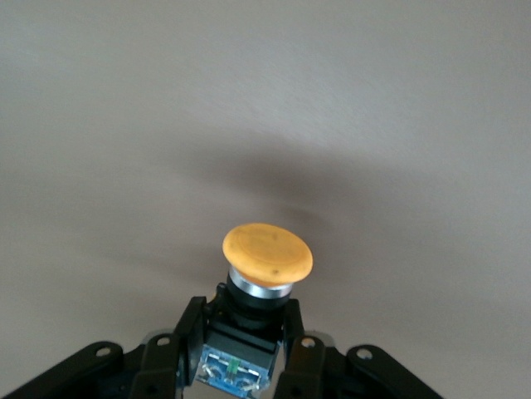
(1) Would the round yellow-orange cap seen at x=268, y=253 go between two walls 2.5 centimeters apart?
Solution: No
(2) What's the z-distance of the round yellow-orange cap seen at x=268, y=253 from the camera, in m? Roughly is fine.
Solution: 0.14 meters
